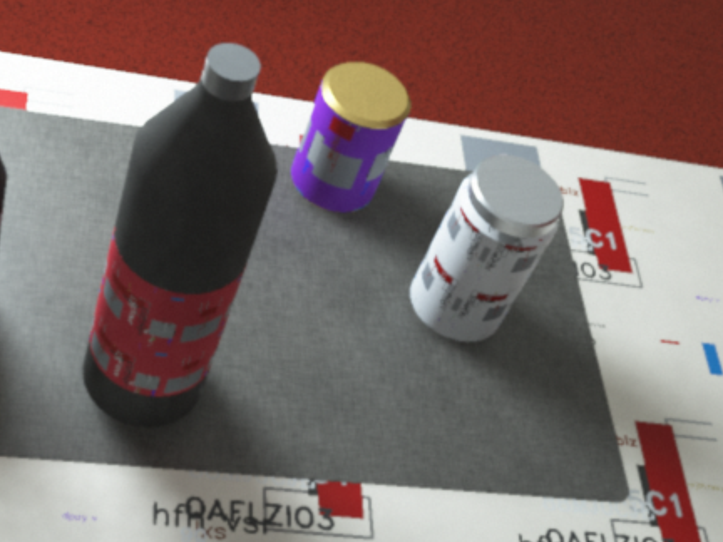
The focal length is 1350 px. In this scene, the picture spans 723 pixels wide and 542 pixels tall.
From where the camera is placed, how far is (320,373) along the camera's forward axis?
3.350ft

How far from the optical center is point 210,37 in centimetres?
231.5

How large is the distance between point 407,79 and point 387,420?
1456mm

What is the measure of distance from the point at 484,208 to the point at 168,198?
0.286 m

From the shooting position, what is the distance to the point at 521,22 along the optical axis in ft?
8.517

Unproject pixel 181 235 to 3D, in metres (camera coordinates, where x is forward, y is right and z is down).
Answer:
(0.792, -0.106, -0.021)

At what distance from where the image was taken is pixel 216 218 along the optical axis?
0.782m

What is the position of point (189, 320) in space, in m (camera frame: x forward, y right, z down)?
(0.856, -0.109, 0.032)

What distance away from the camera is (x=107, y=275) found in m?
0.866

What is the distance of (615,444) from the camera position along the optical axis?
3.480 feet

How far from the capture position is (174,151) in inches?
30.19

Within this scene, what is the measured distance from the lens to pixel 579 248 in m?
1.191

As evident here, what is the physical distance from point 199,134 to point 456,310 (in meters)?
0.349

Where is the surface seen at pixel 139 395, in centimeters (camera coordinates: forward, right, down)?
(91.7, -15.2, 8.5)

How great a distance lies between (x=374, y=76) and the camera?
3.561ft
